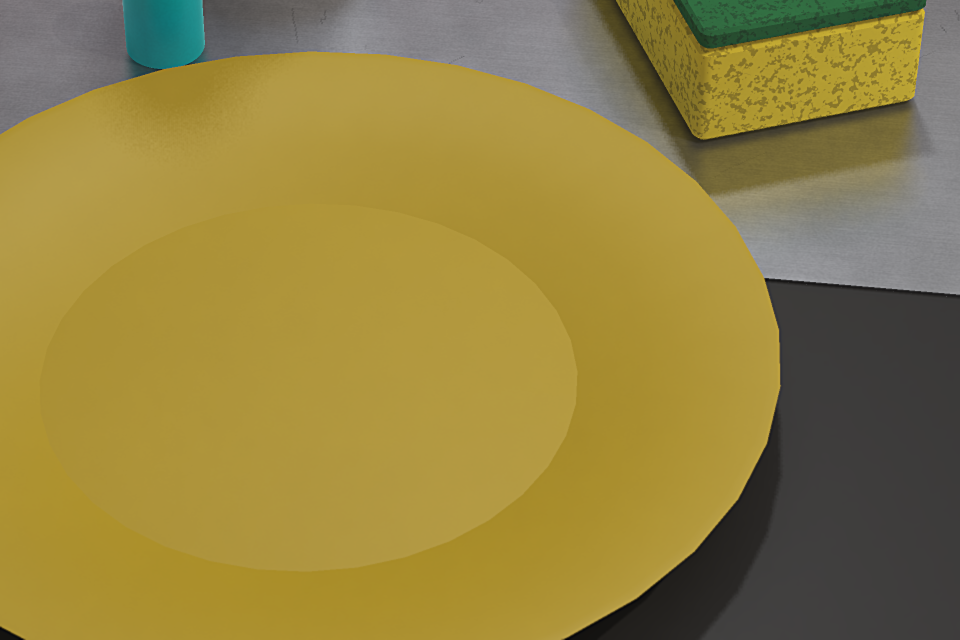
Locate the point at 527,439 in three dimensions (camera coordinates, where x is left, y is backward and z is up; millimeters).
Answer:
(-12, -777, -29)

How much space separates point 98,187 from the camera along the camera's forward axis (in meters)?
0.84

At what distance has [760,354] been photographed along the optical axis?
782mm

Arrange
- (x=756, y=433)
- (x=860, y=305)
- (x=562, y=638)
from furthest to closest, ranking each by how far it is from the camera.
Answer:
(x=860, y=305), (x=756, y=433), (x=562, y=638)

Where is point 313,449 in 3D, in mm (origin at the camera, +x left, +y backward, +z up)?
(41, -774, -32)

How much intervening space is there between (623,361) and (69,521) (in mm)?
144

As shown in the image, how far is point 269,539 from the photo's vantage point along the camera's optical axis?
2.465 ft

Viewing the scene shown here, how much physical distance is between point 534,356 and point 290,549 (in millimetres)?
89

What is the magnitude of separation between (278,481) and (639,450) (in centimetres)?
8.7

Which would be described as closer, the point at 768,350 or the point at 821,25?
the point at 768,350

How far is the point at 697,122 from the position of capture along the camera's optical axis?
0.86 m

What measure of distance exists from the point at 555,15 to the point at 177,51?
11.0 centimetres

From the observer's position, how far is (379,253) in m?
0.83

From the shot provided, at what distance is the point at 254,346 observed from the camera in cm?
80.1

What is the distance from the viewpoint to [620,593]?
2.368 feet

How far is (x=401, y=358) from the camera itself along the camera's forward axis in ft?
2.62
